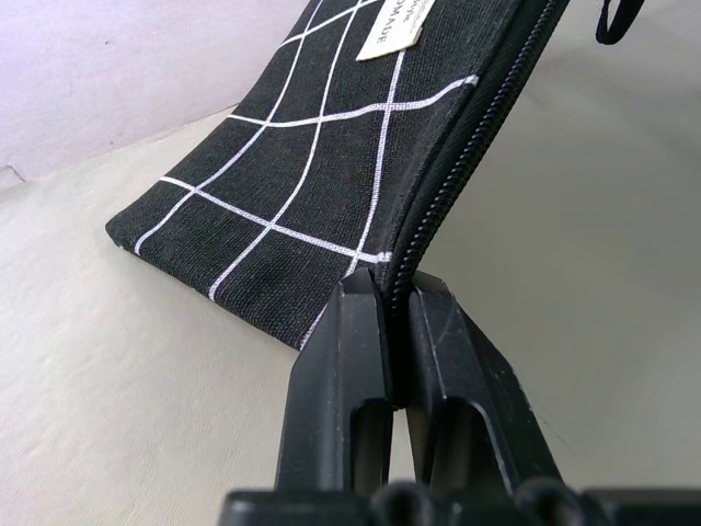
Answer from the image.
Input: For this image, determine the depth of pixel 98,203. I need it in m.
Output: Around 0.153 m.
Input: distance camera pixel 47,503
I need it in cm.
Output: Roughly 10.3 cm.
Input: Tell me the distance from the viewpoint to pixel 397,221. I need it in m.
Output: 0.084 m from the camera.
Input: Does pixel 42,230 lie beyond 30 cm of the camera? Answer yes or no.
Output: No.
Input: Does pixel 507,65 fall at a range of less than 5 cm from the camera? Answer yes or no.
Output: No.
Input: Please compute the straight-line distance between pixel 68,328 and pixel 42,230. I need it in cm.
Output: Looks like 4.2 cm.
